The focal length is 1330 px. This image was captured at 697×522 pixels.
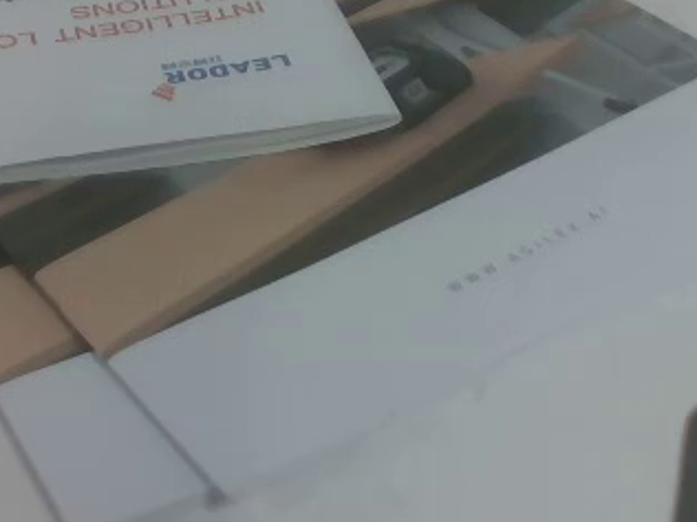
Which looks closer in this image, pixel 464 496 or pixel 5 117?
pixel 464 496

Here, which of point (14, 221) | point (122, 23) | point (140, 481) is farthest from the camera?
point (122, 23)

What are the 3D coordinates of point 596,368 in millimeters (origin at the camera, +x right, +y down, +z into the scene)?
(56, 25, 309)

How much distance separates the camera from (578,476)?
28.5 cm

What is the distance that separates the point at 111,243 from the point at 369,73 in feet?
0.335

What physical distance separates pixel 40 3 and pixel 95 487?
19.3 cm

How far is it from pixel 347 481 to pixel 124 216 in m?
0.100

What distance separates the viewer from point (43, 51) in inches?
15.30

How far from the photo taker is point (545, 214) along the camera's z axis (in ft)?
1.140

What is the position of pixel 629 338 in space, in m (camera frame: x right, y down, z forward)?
(0.065, 0.018, 0.317)

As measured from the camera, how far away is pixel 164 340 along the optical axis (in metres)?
0.305

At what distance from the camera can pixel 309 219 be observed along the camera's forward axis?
34.1 centimetres

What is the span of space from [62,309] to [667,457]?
13.9cm

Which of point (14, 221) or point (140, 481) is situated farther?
point (14, 221)

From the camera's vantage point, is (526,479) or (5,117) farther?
(5,117)

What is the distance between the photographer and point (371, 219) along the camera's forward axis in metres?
0.342

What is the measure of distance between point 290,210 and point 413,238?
0.107 feet

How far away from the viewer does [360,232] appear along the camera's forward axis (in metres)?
0.338

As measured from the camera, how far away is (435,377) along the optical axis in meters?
0.302

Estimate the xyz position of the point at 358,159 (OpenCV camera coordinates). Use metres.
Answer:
(0.003, -0.028, 0.361)

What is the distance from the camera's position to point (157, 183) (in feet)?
1.143

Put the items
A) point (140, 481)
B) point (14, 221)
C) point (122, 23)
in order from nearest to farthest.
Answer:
1. point (140, 481)
2. point (14, 221)
3. point (122, 23)

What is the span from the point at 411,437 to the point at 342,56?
5.75 inches
